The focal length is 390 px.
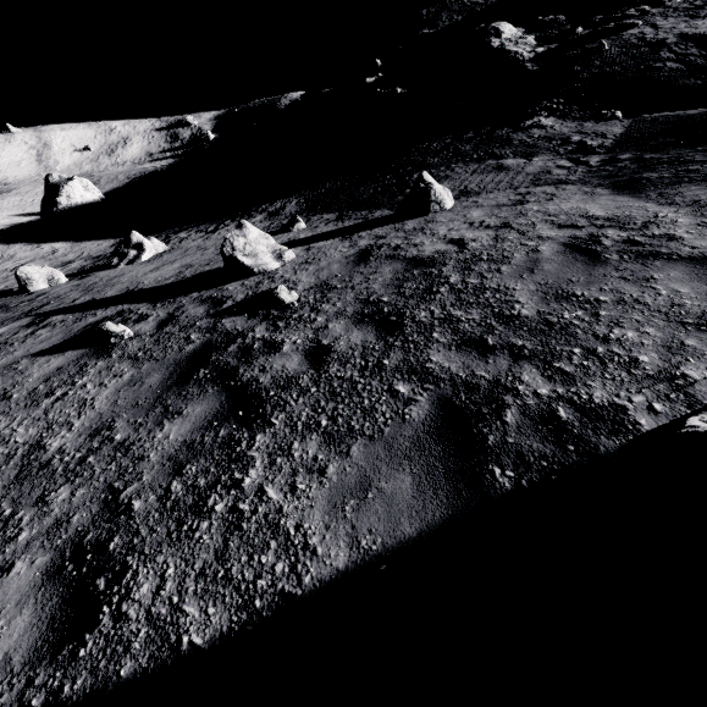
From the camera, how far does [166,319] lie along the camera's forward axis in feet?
25.6

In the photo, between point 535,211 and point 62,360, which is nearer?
point 62,360

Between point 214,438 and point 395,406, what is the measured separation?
1.92 meters

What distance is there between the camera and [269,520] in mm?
3080

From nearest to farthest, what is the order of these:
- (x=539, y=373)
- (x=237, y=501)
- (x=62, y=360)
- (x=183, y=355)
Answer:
(x=237, y=501), (x=539, y=373), (x=183, y=355), (x=62, y=360)

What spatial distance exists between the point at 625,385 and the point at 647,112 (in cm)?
1889

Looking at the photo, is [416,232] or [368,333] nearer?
[368,333]

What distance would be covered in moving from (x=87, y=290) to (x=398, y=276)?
10.2m

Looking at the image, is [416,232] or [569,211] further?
[416,232]

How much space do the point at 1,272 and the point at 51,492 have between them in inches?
965

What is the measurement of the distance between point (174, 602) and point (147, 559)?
0.51 meters

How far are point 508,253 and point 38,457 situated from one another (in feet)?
22.9

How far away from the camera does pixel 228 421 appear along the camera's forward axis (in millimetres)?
4309

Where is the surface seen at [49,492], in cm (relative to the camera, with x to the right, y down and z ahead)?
(-308, 141, 400)

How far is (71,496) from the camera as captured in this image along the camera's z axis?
3.88 metres

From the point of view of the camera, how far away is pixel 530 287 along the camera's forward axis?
514 cm

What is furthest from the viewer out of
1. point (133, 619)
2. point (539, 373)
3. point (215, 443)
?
point (215, 443)

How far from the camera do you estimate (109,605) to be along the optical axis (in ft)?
9.15

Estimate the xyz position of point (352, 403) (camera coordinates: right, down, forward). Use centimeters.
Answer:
(-1, 52, 406)

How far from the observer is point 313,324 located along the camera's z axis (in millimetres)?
5970

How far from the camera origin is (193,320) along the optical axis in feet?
24.0

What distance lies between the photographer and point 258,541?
116 inches

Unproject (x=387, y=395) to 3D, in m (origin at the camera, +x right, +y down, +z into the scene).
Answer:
(0.36, 0.43, 4.03)
